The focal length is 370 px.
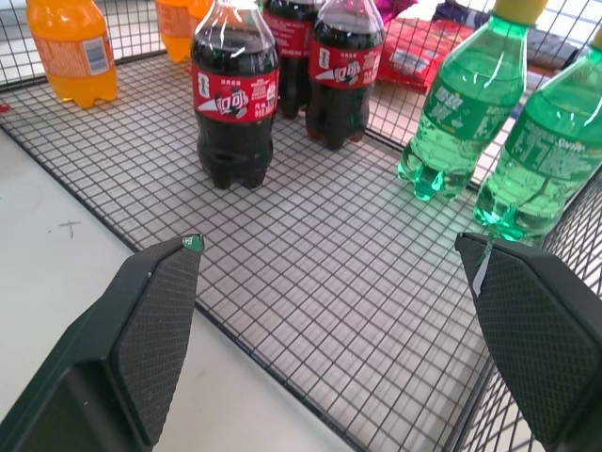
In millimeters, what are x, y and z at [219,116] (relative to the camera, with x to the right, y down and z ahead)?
(-54, -77, 259)

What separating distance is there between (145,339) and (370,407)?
0.171m

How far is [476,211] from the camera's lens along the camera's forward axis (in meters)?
0.314

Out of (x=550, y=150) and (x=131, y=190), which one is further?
(x=131, y=190)

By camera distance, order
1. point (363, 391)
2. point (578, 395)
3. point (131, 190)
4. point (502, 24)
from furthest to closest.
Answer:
point (131, 190)
point (502, 24)
point (363, 391)
point (578, 395)

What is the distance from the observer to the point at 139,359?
63 mm

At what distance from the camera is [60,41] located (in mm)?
319

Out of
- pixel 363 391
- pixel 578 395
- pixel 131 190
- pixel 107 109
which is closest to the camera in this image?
pixel 578 395

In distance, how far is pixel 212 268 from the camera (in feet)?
0.834

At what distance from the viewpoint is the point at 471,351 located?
0.234m

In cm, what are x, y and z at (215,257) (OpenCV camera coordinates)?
(-5.7, 2.2, 26.2)

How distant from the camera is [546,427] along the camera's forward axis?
0.067 meters

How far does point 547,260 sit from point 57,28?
390 mm

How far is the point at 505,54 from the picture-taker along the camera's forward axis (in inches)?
9.74

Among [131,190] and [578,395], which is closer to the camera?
[578,395]

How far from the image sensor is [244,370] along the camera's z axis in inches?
8.18

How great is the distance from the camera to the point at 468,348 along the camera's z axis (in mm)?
235

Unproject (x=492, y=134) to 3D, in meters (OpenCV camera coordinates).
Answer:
(0.146, -0.069, 0.276)

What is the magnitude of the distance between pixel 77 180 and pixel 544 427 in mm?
331

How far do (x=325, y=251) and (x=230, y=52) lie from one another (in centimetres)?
15.2

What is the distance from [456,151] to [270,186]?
0.503 feet

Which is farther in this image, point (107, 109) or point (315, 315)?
point (107, 109)

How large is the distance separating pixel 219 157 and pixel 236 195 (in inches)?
1.74
